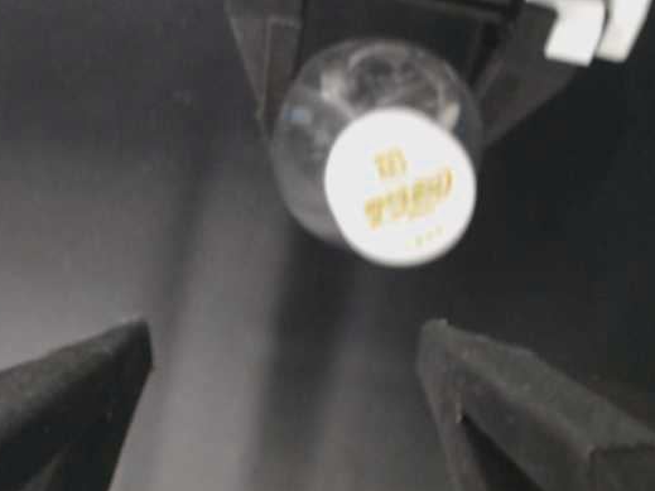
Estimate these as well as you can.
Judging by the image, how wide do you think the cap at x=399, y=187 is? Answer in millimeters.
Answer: I'd say 32 millimeters.
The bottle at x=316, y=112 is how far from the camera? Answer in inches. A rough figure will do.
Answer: I'd say 9 inches.
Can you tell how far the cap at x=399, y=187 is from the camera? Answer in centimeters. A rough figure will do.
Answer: Depth: 18 centimeters.
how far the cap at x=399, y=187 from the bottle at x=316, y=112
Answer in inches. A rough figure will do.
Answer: approx 3 inches
